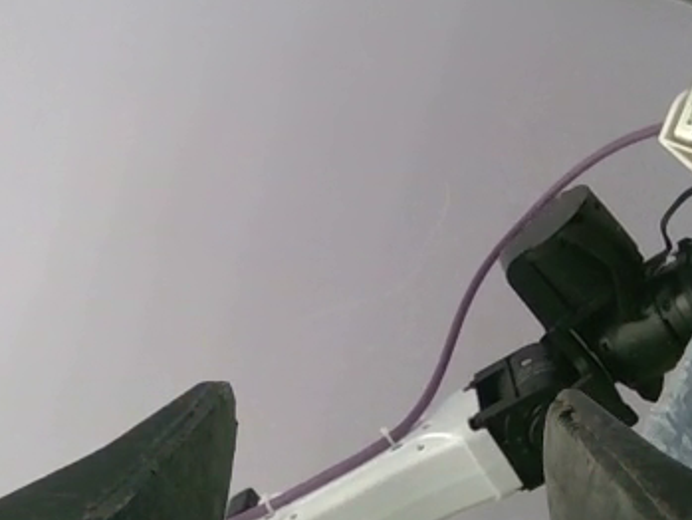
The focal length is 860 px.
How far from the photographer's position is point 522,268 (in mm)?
479

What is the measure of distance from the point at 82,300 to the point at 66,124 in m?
0.181

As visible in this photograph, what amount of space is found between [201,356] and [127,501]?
0.834 meters

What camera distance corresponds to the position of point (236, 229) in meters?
0.908

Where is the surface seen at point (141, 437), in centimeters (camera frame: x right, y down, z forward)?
(-2.7, 2.4, 11.5)

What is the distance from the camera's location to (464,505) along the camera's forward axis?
0.513 m

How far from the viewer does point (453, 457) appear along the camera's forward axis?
508 mm

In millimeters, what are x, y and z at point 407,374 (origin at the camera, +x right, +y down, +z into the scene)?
(68, 124, 921)

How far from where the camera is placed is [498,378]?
1.748ft

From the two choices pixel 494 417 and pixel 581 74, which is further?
pixel 581 74

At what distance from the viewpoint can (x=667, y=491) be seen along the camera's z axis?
90 mm

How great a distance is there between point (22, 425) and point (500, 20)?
0.656 metres

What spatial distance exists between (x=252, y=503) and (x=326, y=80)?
1.556 feet

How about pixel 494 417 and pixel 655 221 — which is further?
pixel 655 221

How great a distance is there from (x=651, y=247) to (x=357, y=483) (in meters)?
0.532

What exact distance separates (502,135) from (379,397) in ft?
1.016

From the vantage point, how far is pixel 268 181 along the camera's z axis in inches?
35.70

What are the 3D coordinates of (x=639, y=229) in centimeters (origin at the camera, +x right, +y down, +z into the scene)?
(32.2, -3.3, 92.0)

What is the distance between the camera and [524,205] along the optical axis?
91.6cm

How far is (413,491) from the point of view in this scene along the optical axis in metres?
0.519

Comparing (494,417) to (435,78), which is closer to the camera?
(494,417)
